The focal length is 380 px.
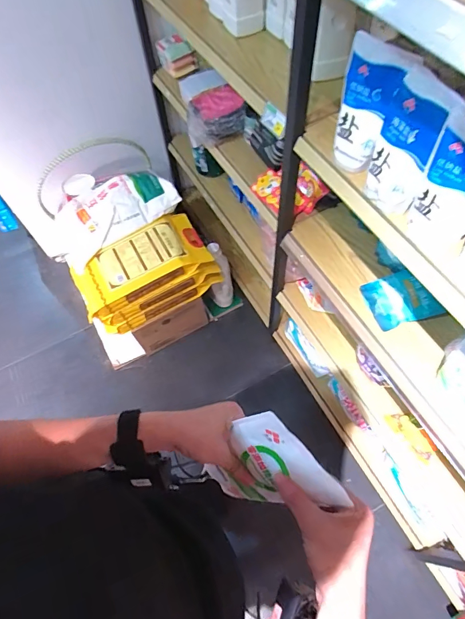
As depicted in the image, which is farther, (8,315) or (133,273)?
(8,315)

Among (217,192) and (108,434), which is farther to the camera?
(217,192)

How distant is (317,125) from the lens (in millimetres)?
768

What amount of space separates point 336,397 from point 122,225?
962mm

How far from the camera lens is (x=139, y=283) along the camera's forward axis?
1.250 meters

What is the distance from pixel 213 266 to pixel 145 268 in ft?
0.805

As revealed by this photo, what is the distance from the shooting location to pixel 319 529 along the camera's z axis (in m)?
0.374

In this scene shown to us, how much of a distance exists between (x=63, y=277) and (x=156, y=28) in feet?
3.592

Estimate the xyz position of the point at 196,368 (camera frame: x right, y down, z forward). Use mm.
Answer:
(-157, 253, 1650)

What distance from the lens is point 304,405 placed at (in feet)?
4.947

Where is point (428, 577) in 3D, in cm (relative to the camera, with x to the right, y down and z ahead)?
(62.2, 85.3, 122.1)

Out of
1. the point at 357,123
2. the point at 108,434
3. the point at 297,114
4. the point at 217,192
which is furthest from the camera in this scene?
the point at 217,192

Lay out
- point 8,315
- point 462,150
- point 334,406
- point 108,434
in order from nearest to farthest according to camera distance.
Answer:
point 108,434 < point 462,150 < point 334,406 < point 8,315

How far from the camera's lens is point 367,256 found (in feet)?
3.210

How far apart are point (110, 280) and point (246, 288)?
0.621 m

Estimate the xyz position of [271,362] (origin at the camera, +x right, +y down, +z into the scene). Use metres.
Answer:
(0.162, 0.220, 1.589)

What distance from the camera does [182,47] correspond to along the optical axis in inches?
50.96

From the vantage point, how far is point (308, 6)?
0.587 m

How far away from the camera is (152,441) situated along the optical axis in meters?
0.420

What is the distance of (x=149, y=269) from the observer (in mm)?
1269

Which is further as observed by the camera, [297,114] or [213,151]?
[213,151]

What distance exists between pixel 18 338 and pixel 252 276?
1.086 meters

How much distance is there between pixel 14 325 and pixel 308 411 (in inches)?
53.57
